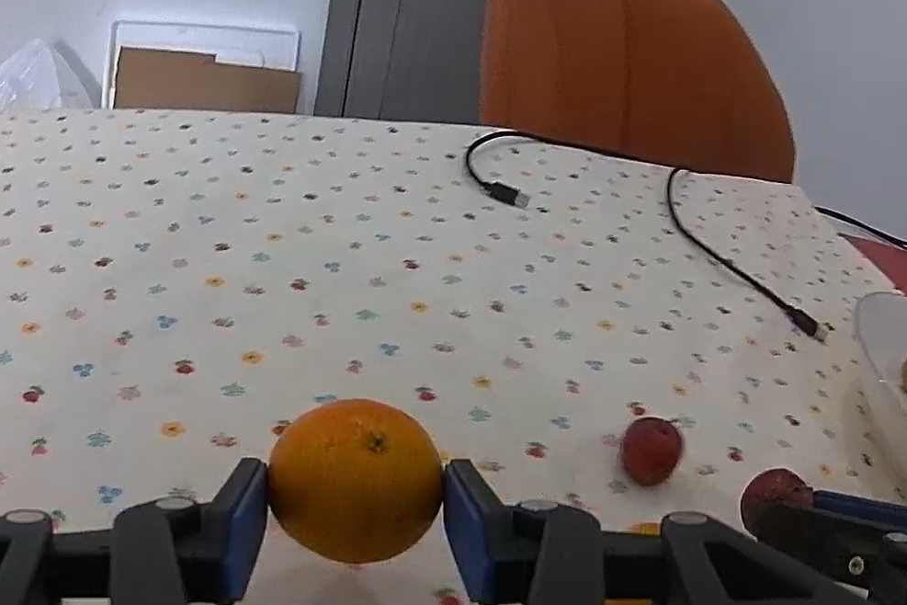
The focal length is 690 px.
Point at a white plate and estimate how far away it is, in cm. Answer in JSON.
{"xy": [889, 323], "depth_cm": 30.9}
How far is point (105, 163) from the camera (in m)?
0.378
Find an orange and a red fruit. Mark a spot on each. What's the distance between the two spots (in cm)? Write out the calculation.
Orange: pixel (354, 472), depth ≈ 13.5 cm
Red fruit: pixel (650, 443), depth ≈ 22.5 cm
Gap in the image plane ≈ 10.5 cm
Depth gap = 22.5 − 13.5 = 9.0 cm
Total distance = √(gap in the image plane² + depth gap²) = √(10.5² + 9.0²) = 13.8 cm
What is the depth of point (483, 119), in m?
0.532
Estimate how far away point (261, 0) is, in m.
1.524
